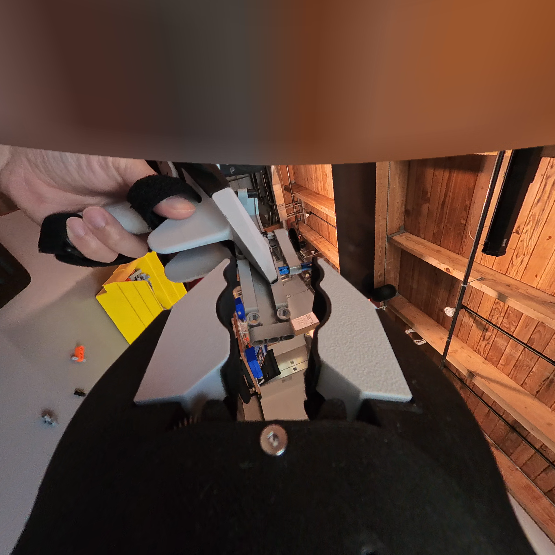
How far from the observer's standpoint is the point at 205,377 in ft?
0.218

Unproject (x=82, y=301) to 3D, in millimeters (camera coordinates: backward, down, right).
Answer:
(-405, 41, -340)

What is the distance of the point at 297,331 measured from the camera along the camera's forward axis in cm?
396.4

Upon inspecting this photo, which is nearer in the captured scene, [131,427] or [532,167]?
[131,427]

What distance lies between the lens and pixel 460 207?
2.575 meters

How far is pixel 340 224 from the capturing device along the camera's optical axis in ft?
10.482

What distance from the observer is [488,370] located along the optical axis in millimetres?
2799

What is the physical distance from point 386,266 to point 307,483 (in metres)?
4.162

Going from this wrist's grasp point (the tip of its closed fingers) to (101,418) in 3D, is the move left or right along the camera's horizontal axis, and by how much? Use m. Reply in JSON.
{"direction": "left", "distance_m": 0.042}

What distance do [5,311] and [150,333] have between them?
1.112ft

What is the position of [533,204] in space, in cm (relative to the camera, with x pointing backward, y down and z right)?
(-196.6, -61.4, 216.3)

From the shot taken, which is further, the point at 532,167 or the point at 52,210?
the point at 532,167

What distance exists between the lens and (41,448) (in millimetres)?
265

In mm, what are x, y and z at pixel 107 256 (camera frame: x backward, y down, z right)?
(-171, -16, -124)

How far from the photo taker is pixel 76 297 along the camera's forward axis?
0.397 meters

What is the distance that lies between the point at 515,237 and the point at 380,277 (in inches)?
72.25

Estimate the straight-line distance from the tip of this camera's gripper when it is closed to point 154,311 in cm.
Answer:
41.3

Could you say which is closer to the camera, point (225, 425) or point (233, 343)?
point (225, 425)

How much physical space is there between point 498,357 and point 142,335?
385.8 cm

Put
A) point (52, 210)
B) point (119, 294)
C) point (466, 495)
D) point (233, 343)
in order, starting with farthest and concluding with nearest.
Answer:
point (119, 294), point (52, 210), point (233, 343), point (466, 495)

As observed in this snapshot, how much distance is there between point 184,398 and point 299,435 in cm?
3.2

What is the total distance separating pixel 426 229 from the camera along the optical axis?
3121 mm

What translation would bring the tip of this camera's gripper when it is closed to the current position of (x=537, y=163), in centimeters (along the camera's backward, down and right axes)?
(-147.3, -78.1, 181.9)

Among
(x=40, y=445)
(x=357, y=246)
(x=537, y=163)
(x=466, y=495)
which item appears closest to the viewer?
(x=466, y=495)

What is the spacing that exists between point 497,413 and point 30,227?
458.1cm

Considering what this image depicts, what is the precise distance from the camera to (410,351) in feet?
0.245

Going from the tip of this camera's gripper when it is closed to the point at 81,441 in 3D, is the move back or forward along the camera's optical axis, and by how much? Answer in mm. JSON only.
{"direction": "back", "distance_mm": 100}
